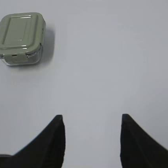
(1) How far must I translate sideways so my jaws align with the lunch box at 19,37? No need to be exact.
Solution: 6 inches to the left, more or less.
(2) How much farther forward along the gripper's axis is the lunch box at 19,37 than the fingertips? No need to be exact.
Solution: Approximately 13 inches.
